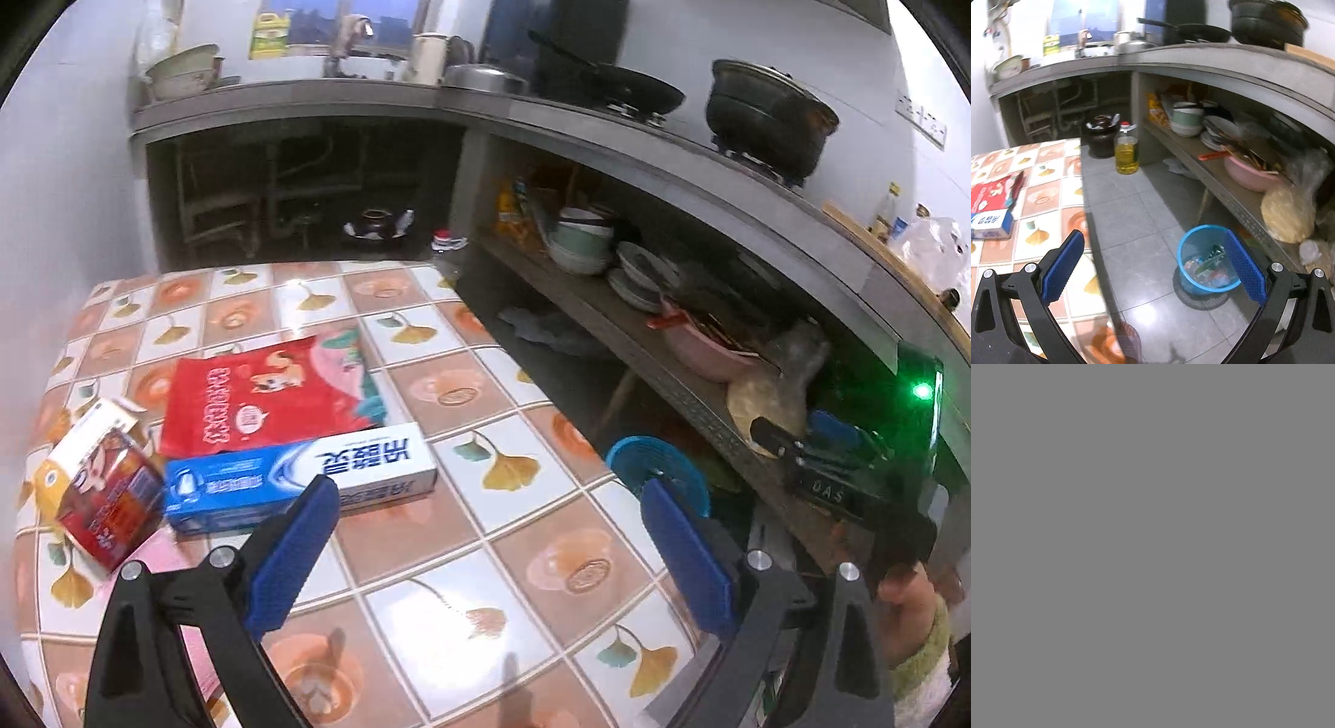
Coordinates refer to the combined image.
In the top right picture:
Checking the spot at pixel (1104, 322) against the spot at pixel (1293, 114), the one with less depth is the spot at pixel (1104, 322).
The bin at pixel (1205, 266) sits five hundred fifty-six millimetres from the camera.
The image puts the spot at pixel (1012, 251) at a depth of two hundred two millimetres.
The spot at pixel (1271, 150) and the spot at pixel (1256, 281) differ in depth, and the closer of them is the spot at pixel (1256, 281).
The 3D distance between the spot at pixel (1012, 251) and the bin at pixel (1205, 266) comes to five hundred eighty-nine millimetres.
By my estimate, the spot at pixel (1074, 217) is two hundred seventy-six millimetres from the camera.
